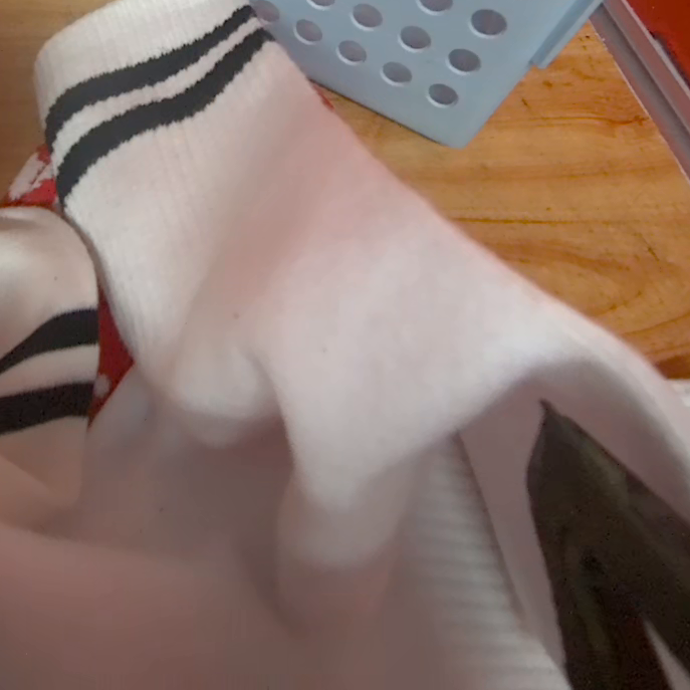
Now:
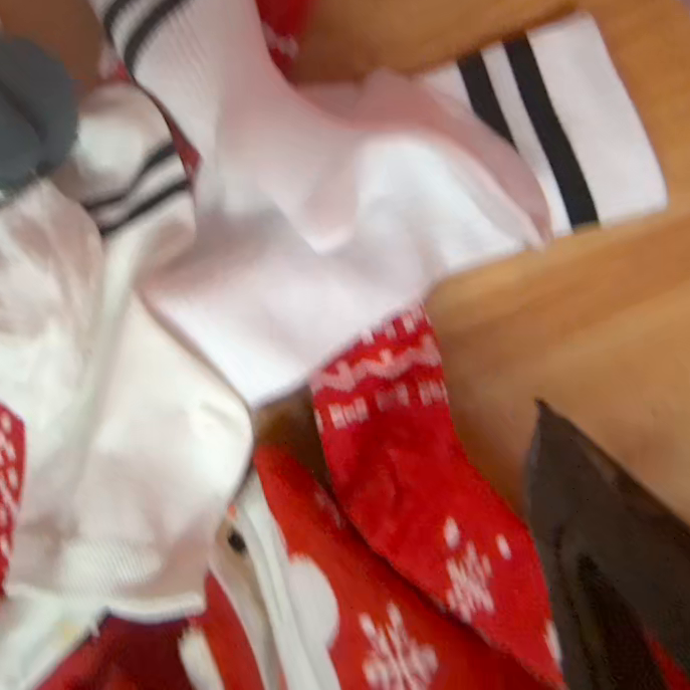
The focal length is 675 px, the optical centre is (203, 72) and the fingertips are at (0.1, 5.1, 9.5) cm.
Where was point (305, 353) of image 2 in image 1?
out of view
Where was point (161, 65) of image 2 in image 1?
[119, 189]
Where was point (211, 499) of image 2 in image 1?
out of view
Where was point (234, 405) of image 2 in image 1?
out of view
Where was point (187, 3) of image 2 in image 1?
[191, 112]
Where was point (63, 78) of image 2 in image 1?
out of view
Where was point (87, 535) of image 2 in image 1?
out of view
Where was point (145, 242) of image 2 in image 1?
out of view
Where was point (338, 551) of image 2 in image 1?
out of view
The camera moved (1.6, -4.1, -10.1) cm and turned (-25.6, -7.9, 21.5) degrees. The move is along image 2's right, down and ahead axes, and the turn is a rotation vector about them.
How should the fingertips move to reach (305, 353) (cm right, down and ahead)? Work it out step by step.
Same point in image 1: out of view, so can't triangulate
Depth ≈ 22.4 cm
Right of the camera ≈ 3.4 cm
Down from the camera ≈ 8.7 cm
Offset = (right, down, depth) − fingertips = (3.4, 8.7, 22.4) − (0.1, 5.1, 9.5) = (3.3, 3.6, 12.9) cm
Between the fingers? no
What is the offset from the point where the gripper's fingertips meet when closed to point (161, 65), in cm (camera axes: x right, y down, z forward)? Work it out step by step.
Same point in image 1: (119, 189)
Lens distortion: small
Without the rotation = (119, 189) rotated by (25.6, 7.9, -21.5) degrees = (203, -106)
Parallax in y = -106 − 65 = -171 px
Pixels from centre = -106 − 72 = -178 px
Depth = (focal length × move down − pixels from centre × move ahead) ÷ parallax = (675 × (-4.1) − (-178) × (-10.1)) ÷ (-171) = (-2767.5 − 1797.8) ÷ (-171) = -4565.3 ÷ (-171) = 26.7 cm
Right of the camera = (x − centre x) × depth ÷ focal length = (161 − 203) × 26.7 ÷ 675 = -1.7 cm
Down from the camera = (y − centre y) × depth ÷ focal length = (65 − 72) × 26.7 ÷ 675 = -0.3 cm
Offset = (right, down, depth) − fingertips = (-1.7, -0.3, 26.7) − (0.1, 5.1, 9.5) = (-1.8, -5.4, 17.2) cm
Between the fingers? no
